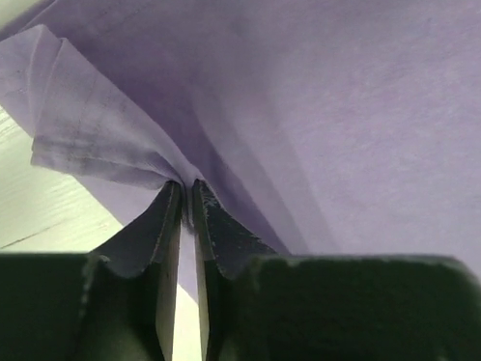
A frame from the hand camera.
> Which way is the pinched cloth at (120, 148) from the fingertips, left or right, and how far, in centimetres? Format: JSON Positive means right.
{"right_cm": -3}
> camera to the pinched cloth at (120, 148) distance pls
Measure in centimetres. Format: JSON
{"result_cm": 17}
